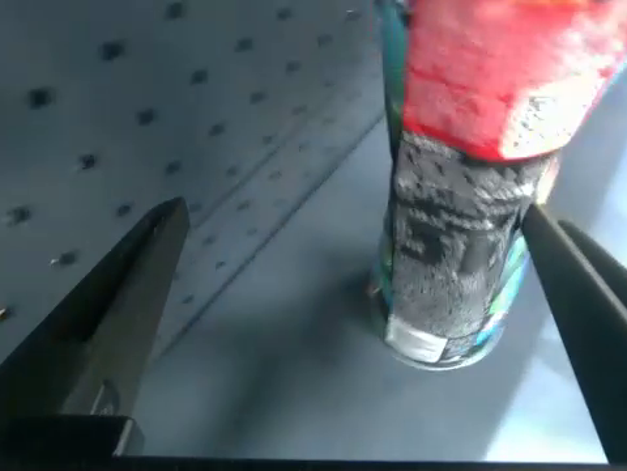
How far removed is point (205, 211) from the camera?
0.636 ft

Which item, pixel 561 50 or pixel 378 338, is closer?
pixel 561 50

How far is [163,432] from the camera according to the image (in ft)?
0.649

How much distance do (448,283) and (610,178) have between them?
0.218 meters

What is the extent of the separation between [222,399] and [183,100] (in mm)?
137

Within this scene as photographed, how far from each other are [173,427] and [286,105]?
0.527 ft

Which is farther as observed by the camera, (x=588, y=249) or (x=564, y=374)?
(x=564, y=374)

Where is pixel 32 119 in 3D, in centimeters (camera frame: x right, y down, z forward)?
(-7.5, -3.1, 11.4)

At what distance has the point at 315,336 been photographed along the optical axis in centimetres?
22.2

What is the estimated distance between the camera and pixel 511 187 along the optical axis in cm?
11.6

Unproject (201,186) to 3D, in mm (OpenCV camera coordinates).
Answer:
(-47, -21, 183)

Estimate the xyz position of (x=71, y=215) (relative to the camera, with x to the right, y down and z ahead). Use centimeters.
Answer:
(-7.7, -0.6, 13.8)

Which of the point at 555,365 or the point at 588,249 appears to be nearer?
the point at 588,249

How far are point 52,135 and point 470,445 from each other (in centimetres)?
20.4

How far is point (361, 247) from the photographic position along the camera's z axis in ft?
0.816

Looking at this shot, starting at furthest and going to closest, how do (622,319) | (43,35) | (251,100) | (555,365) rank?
(555,365)
(251,100)
(43,35)
(622,319)

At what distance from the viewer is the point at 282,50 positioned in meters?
0.185

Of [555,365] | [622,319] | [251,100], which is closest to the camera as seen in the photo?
[622,319]

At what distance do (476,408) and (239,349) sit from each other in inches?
4.68

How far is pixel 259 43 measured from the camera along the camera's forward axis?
17.2cm

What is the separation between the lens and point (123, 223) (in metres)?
0.157

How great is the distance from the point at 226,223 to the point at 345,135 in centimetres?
10.5

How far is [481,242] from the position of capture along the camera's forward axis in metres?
0.130
